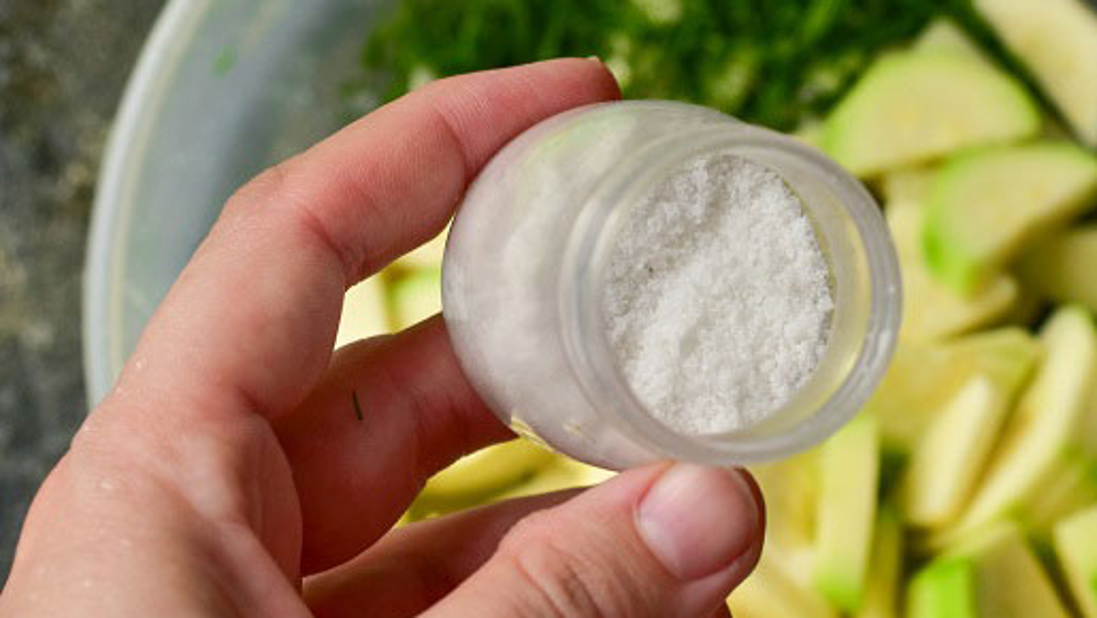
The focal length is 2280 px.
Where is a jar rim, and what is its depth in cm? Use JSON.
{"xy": [593, 310], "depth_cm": 25.2}
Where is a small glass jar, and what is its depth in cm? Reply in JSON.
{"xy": [567, 263], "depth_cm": 25.5}
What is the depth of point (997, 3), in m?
0.40
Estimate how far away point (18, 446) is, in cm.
39.5
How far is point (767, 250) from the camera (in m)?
0.27
